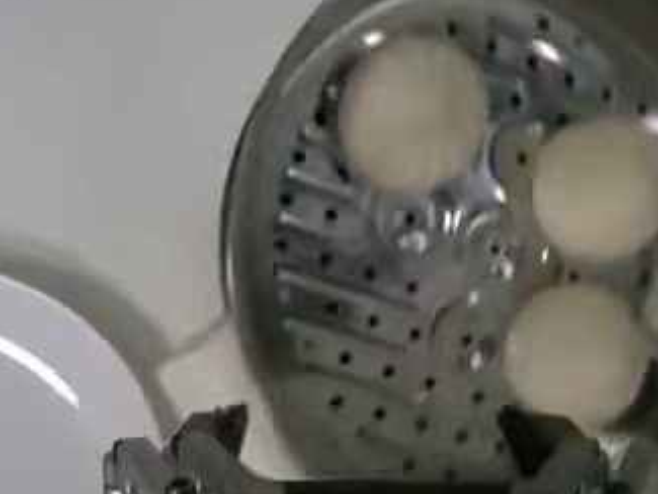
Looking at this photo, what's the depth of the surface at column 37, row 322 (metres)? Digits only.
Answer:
0.437
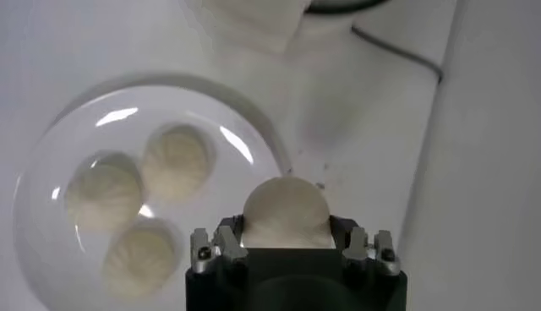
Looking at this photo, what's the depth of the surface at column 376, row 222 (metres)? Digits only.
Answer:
0.460
